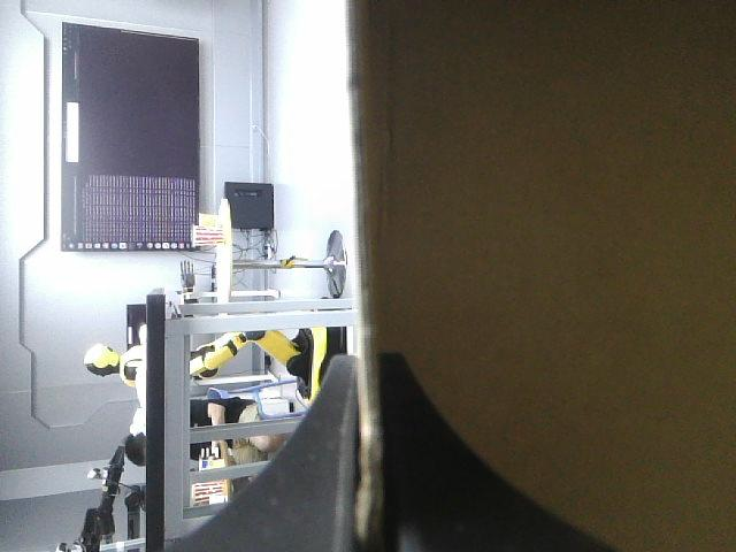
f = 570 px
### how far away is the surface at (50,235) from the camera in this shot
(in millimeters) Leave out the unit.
4186

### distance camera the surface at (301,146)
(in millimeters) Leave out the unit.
3998

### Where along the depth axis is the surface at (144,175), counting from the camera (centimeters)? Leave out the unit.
438.1

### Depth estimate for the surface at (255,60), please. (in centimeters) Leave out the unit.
464.8

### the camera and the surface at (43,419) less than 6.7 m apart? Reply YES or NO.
YES

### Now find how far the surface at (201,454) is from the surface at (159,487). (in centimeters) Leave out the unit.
243.0

